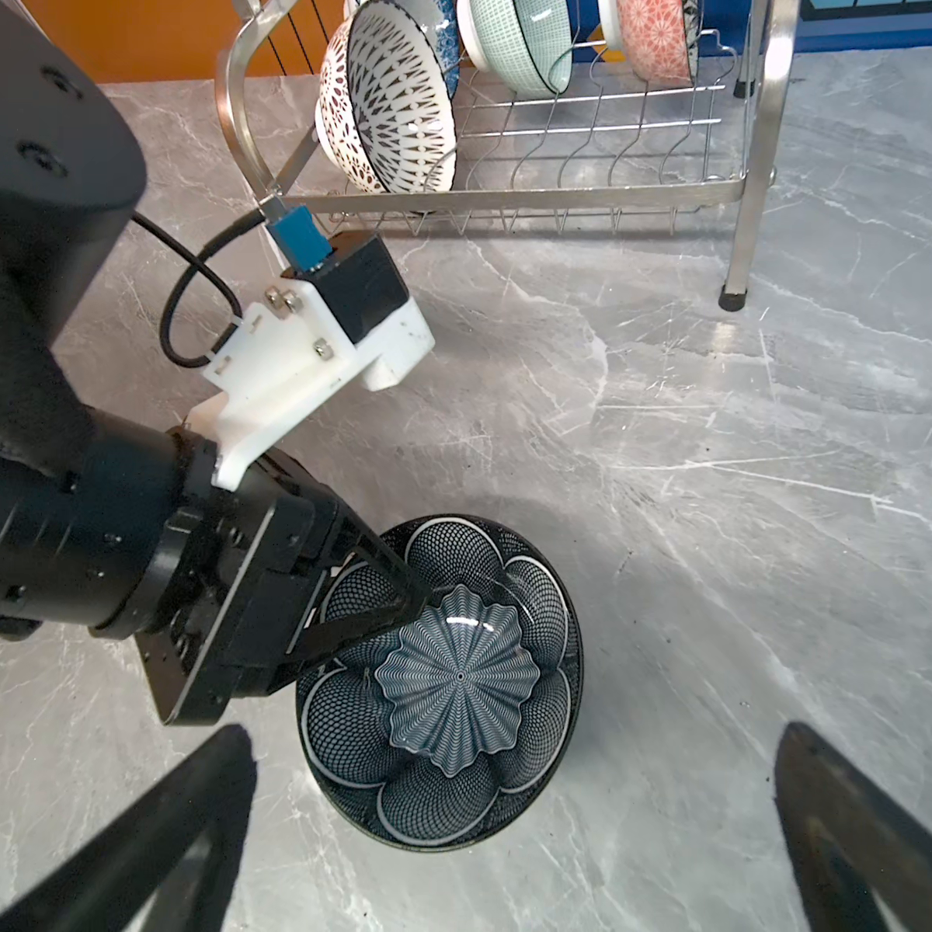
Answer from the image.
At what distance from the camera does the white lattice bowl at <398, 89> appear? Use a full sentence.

By my estimate, the white lattice bowl at <398, 89> is 37.0 centimeters from the camera.

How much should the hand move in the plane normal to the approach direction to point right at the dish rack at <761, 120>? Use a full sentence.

To aim the arm at the dish rack at <761, 120>, jog it 11.6 centimeters to the right and 11.0 centimeters up.

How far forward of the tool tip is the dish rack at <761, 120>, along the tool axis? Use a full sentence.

The approach-axis offset between the TCP and the dish rack at <761, 120> is 22.7 centimeters.

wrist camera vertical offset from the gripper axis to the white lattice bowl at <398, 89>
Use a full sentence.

In the eye-in-hand camera, the up/down gap between the gripper's aim and the white lattice bowl at <398, 89> is 13.9 centimeters up.

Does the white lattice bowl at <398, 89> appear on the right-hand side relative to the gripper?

No.

